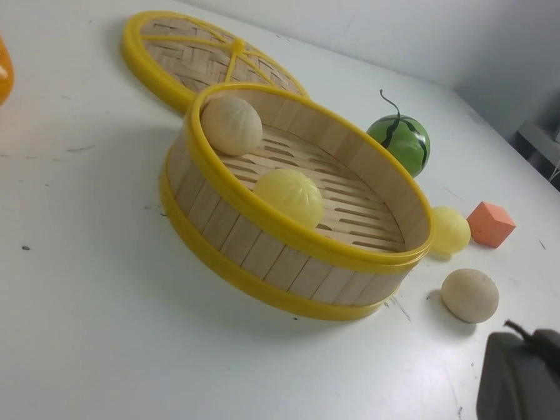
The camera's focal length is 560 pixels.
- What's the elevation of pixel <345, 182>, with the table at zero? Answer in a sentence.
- It's 2.8 cm up.
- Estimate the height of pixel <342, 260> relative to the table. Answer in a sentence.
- It's 5.7 cm up.
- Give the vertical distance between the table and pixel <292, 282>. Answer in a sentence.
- It's 2.4 cm up.
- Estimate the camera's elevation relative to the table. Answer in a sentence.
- It's 25.1 cm up.
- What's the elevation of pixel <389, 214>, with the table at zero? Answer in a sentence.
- It's 3.3 cm up.
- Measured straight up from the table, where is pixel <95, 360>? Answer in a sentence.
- Its height is 0.0 cm.
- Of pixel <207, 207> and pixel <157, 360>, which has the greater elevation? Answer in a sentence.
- Pixel <207, 207> is higher.
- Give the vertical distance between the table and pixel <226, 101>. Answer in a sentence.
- Its height is 6.2 cm.
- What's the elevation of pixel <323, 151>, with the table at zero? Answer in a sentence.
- It's 2.9 cm up.
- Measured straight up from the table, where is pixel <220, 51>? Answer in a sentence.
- It's 3.7 cm up.
